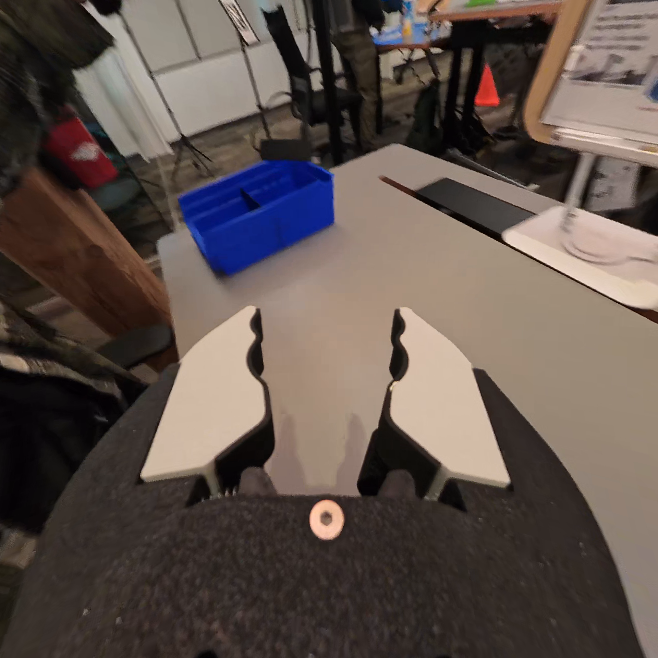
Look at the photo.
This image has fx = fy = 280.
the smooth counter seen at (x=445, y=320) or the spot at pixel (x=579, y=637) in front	The spot at pixel (x=579, y=637)
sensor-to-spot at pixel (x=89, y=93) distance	332.3 centimeters
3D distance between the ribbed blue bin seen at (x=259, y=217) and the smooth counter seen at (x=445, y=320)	37.1 centimeters
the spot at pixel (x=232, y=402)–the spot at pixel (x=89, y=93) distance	518.2 centimeters
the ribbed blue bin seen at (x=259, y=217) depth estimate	51.0 centimeters
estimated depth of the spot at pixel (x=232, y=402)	7.6 centimeters
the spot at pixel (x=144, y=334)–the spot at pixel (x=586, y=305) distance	76.2 centimeters
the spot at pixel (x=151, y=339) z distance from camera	55.8 centimeters
